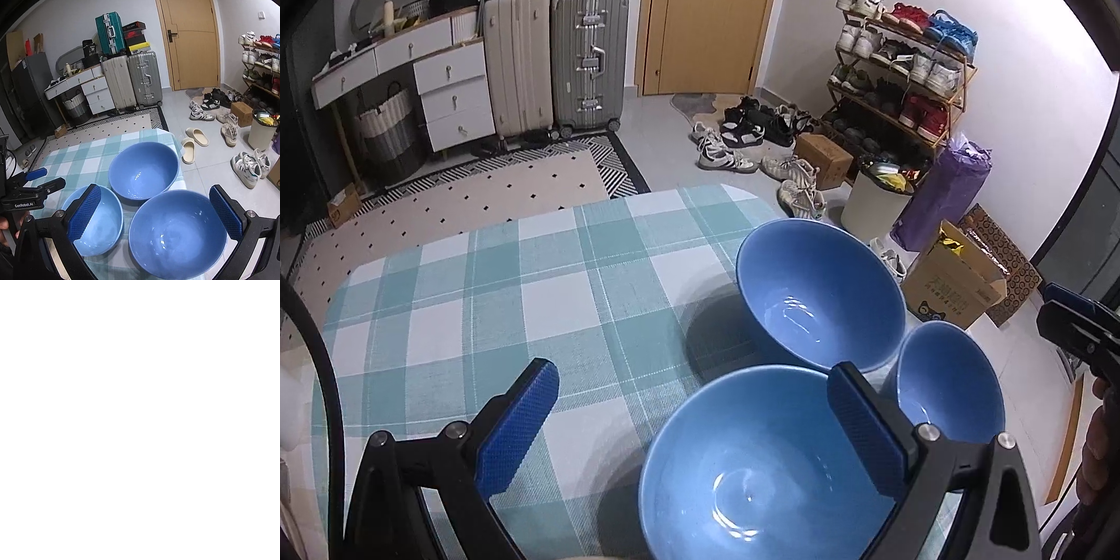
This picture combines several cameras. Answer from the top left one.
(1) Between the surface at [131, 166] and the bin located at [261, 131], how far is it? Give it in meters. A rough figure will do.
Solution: 1.14 meters
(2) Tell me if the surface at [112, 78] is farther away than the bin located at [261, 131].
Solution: yep
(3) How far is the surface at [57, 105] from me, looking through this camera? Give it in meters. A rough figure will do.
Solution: 1.97 meters
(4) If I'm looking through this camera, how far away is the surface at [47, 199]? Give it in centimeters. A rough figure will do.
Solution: 40 centimeters
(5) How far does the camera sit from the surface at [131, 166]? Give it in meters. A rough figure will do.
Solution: 0.41 meters
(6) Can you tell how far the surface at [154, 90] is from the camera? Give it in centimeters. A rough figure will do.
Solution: 182 centimeters
